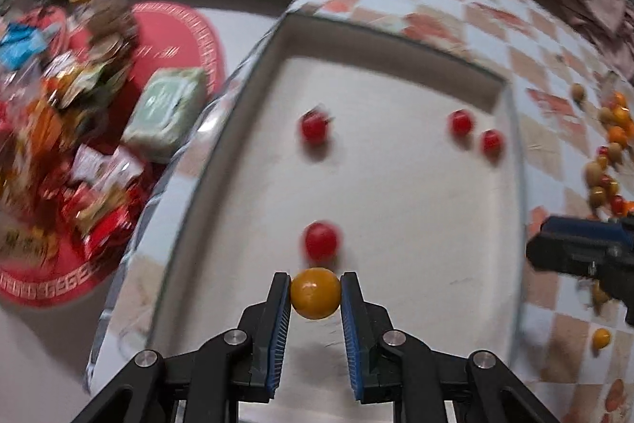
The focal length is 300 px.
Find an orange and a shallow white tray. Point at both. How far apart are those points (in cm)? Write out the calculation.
Orange: at (317, 294), depth ≈ 11.2 cm
Shallow white tray: at (431, 221), depth ≈ 19.5 cm
Difference in the image plane ≈ 8.3 cm
Depth difference = 19.5 - 11.2 = 8.3 cm
Total distance = √(difference in the image plane² + depth difference²) = √(8.3² + 8.3²) = 11.7 cm
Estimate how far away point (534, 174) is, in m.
0.222
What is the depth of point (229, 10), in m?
1.031
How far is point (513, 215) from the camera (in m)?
0.180
